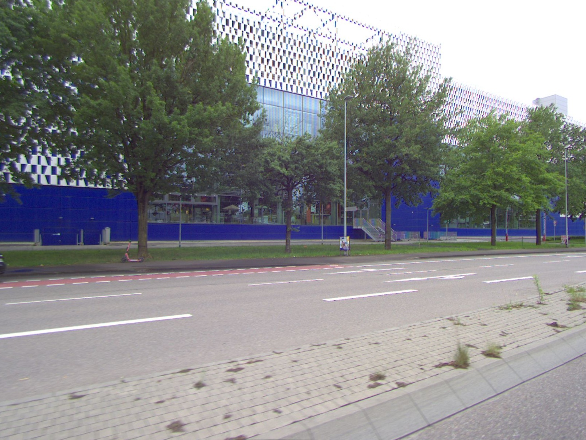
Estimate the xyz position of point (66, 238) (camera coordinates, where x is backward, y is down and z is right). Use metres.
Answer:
(-30.66, 1.57, -19.85)

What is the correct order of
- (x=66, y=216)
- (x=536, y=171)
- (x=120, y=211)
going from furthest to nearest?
(x=536, y=171)
(x=120, y=211)
(x=66, y=216)

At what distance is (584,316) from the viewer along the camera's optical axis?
5548mm

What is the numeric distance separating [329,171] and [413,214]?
33.2 m

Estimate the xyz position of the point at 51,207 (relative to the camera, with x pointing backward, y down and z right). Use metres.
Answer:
(-30.11, -1.04, -20.80)

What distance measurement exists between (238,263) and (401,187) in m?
22.9

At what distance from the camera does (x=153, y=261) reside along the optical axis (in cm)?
1861

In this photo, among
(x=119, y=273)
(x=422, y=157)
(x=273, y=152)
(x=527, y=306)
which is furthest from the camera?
(x=422, y=157)

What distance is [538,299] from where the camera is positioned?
22.6ft

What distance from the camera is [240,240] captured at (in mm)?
35268

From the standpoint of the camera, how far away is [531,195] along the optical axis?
120 ft

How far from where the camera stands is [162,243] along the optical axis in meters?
29.7

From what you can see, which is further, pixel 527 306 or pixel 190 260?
pixel 190 260

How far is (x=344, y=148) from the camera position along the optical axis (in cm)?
2886

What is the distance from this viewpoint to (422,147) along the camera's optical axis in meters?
31.4

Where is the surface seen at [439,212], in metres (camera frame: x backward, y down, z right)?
(-46.12, -0.93, 18.28)

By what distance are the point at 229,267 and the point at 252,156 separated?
9238 millimetres

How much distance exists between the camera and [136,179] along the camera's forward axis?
20576 mm

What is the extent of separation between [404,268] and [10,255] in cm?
1490

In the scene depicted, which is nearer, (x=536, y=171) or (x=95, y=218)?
(x=95, y=218)

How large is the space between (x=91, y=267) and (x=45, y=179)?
1908 cm

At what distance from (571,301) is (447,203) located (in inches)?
1486

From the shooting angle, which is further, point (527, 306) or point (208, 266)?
point (208, 266)
